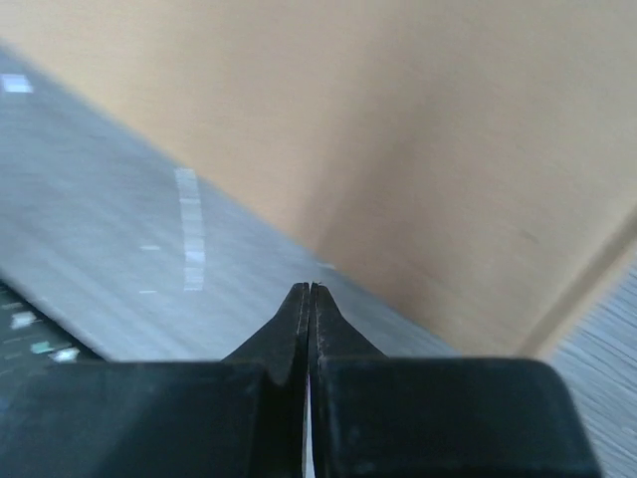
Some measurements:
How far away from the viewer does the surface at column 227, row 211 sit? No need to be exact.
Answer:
~0.19 metres
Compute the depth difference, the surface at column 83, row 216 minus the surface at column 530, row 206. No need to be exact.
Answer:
~0.05 metres
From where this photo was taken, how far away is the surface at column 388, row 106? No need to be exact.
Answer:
~0.16 metres
